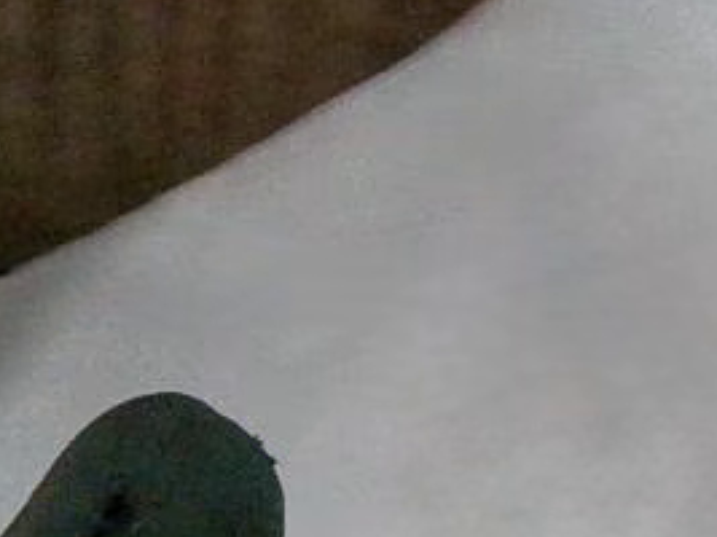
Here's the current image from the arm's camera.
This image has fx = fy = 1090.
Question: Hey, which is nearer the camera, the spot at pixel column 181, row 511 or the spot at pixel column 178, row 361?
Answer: the spot at pixel column 181, row 511

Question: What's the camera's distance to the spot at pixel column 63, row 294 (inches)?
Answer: around 15.0 inches

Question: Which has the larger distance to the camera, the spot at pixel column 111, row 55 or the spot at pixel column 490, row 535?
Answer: the spot at pixel column 111, row 55

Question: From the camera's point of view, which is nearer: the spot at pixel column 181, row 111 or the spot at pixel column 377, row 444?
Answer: the spot at pixel column 377, row 444

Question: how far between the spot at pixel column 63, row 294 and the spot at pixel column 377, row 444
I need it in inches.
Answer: around 5.4 inches

